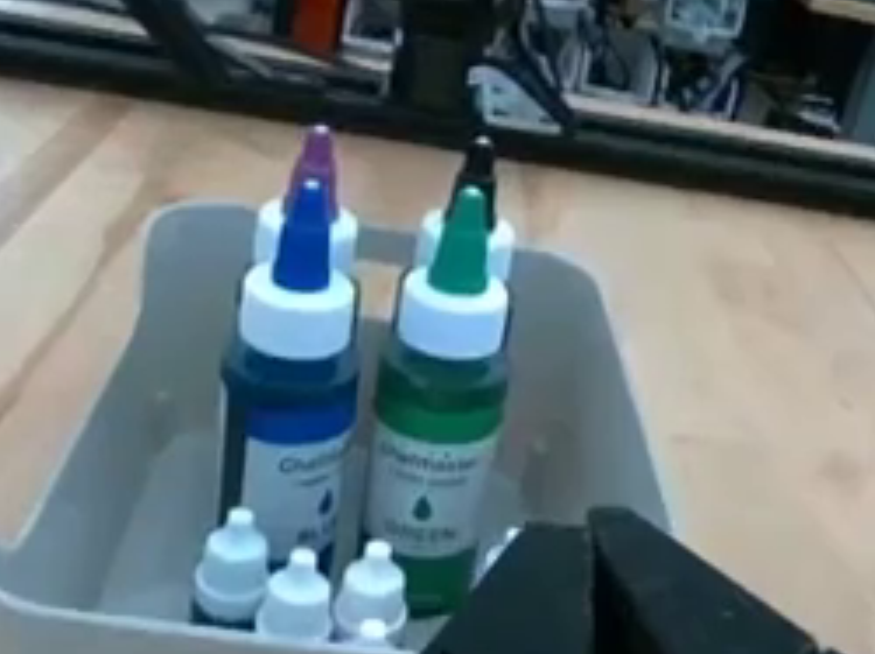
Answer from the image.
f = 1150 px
**Question:** Suppose a pointer is wrongly resting on the green bottle seen at <442, 403> instead of the blue bottle seen at <295, 386>. To fix it, should it slide right or left in the picture?
[A] left
[B] right
**Answer:** A

**Question:** Dragging a cursor across the photo from the right edge to the left edge, which would it pass first, the green bottle seen at <442, 403> or the blue bottle seen at <295, 386>?
[A] the blue bottle
[B] the green bottle
**Answer:** B

